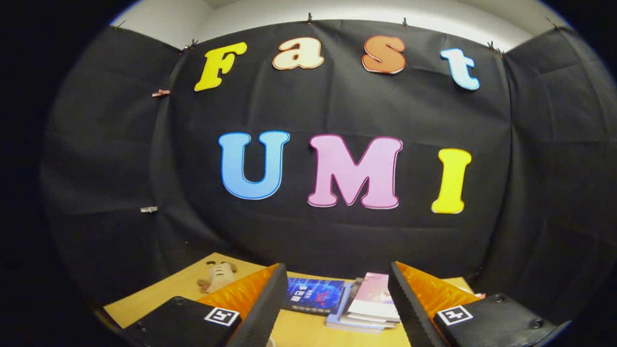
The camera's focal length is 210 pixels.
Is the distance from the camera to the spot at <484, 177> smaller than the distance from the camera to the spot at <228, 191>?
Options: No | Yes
Yes

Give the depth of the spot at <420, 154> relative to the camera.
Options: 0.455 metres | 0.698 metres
0.698 metres

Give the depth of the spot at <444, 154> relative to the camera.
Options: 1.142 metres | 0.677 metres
0.677 metres

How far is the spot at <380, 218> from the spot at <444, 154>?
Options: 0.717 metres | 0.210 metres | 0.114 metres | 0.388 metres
0.388 metres

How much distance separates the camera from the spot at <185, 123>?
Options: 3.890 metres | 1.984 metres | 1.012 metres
1.012 metres

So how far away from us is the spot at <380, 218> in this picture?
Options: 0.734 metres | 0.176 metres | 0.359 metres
0.734 metres

